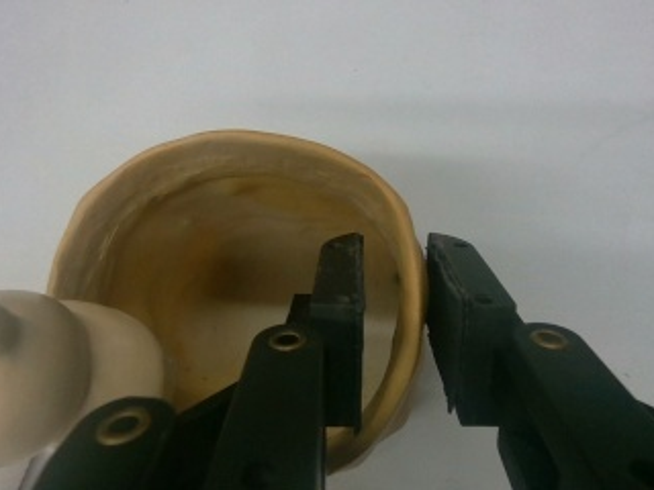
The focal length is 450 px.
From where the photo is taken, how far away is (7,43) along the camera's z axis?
9.36 inches

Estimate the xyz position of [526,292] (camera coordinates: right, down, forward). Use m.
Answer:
(0.065, 0.016, 0.142)

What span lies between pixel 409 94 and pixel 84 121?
14.8 centimetres

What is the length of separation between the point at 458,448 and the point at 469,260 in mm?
77

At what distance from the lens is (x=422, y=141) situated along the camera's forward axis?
165 millimetres

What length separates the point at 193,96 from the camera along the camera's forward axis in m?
0.198

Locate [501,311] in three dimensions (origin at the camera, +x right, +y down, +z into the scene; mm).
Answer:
(29, 11, 71)

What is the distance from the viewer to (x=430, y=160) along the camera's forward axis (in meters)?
0.163

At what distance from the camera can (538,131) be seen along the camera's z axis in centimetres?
15.5

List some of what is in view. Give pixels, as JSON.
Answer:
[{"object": "cup", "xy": [229, 192]}]

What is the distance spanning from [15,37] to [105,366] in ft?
0.785

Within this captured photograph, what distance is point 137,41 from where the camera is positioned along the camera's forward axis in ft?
0.708

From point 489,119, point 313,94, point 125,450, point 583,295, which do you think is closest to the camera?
point 125,450

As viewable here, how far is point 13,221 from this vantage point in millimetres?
203

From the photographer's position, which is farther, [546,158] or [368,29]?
[368,29]

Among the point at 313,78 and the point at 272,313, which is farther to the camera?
the point at 313,78

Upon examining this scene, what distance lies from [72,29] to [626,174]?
258 mm

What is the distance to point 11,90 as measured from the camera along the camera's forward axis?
0.227 m
